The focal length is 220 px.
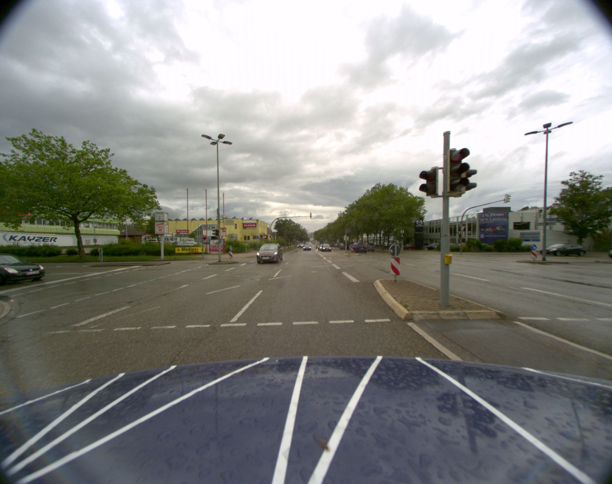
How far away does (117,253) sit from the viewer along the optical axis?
26735 mm

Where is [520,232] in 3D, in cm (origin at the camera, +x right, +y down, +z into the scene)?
(3547, -152, 3623)

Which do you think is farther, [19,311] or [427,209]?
[427,209]

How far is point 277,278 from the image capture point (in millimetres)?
10595

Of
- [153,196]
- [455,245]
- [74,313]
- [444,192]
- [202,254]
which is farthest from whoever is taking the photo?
[455,245]

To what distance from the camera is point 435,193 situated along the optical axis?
4.41 metres

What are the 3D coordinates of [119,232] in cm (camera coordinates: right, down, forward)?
(-5582, -267, 6580)

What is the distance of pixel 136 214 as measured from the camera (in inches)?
927

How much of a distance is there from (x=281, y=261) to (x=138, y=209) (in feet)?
56.9

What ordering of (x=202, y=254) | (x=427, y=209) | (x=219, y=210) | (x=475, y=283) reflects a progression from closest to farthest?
1. (x=475, y=283)
2. (x=219, y=210)
3. (x=202, y=254)
4. (x=427, y=209)

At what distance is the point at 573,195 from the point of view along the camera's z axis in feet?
96.8

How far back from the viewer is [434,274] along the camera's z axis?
35.2 ft

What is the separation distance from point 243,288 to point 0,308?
7702mm

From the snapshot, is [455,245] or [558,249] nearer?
[558,249]

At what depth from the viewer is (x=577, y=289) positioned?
720 cm

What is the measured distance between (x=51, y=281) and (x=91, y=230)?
62.4 m

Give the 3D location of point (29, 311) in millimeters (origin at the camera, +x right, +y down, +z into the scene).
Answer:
(-8572, 2144, 6765)

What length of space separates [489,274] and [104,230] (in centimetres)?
8242

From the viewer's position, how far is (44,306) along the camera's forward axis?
724 centimetres

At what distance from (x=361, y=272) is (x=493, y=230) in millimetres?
36892

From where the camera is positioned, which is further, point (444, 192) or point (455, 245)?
point (455, 245)

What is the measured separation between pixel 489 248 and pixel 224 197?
39.2 m

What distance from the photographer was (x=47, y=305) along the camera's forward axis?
7.38 metres
